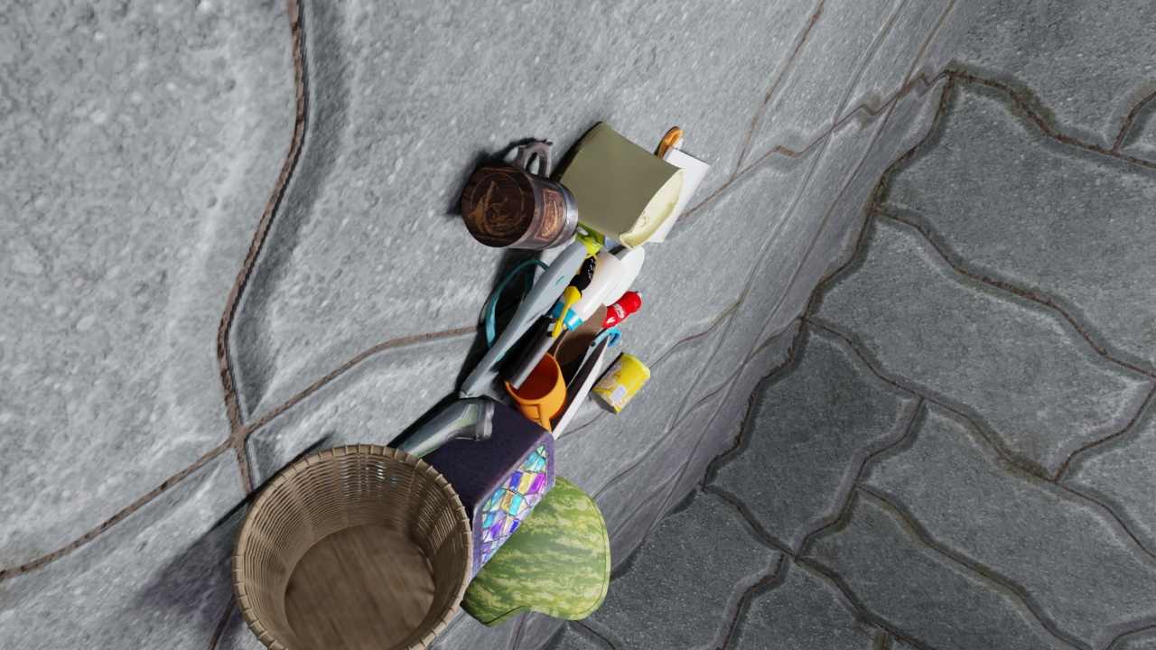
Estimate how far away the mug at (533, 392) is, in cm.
116.5
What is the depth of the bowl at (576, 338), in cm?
122.3
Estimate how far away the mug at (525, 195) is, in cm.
83.2
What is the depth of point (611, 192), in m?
0.90
